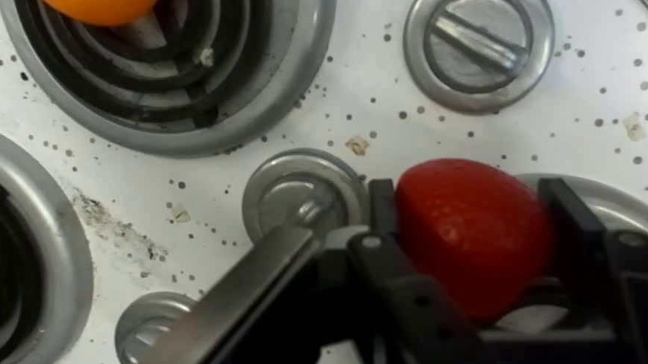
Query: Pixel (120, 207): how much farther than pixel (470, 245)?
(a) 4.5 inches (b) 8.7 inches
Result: a
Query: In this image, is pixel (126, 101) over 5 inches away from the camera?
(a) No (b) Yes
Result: b
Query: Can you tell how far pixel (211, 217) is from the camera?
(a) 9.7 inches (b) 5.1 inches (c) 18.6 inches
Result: a
